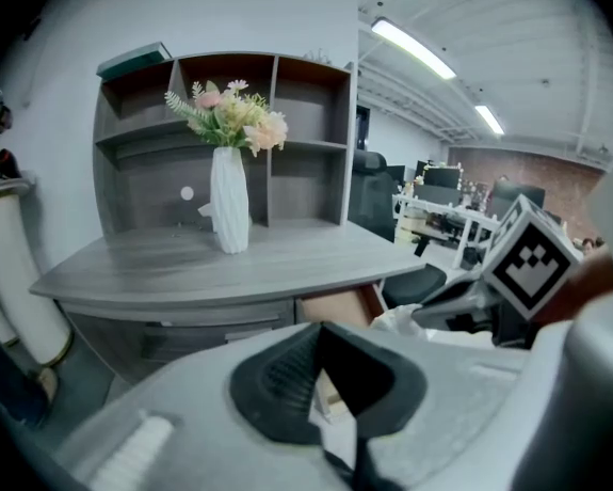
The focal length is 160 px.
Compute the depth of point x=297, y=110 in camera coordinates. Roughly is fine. 48 centimetres
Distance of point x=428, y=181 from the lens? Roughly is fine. 188 centimetres
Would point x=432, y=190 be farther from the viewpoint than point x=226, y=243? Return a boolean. true
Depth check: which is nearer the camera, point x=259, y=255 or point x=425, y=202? point x=259, y=255
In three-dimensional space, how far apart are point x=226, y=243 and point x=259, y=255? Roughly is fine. 7 centimetres
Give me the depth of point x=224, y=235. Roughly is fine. 30 centimetres
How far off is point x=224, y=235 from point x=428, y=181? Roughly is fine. 264 centimetres
